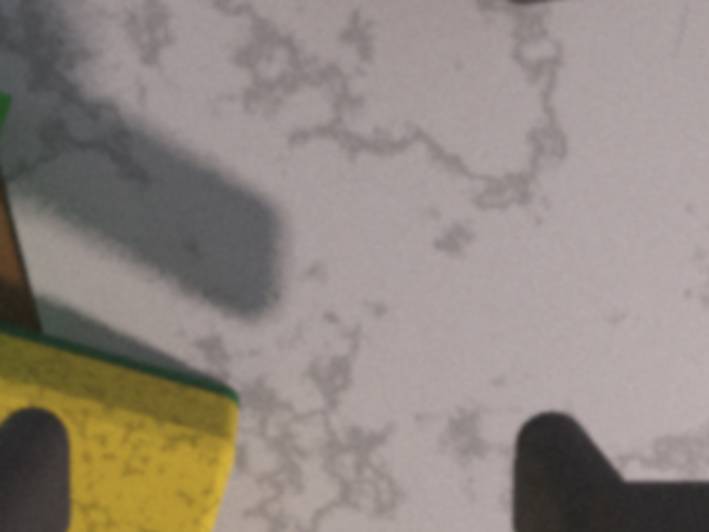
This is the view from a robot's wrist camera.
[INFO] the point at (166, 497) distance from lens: 17.9 centimeters
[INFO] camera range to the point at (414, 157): 20.1 centimeters
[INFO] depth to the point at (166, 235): 20.1 centimeters
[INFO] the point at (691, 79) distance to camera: 20.1 centimeters
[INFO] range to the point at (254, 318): 20.5 centimeters
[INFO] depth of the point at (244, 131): 19.8 centimeters
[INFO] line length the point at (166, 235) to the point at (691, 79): 9.7 centimeters
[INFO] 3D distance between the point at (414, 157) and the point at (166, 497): 7.3 centimeters
